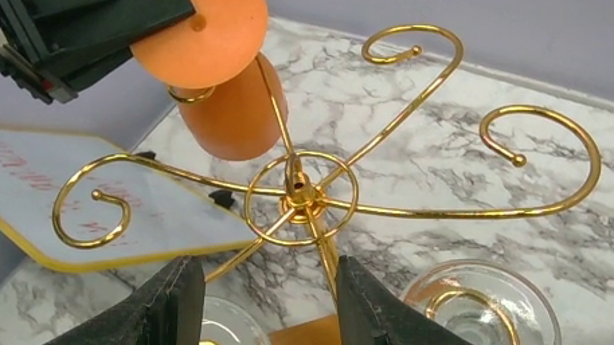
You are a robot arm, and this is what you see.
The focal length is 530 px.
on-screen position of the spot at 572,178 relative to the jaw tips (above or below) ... Above.
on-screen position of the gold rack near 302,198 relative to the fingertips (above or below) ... Above.
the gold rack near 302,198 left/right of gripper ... Right.
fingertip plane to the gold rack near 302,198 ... 3.3 inches.
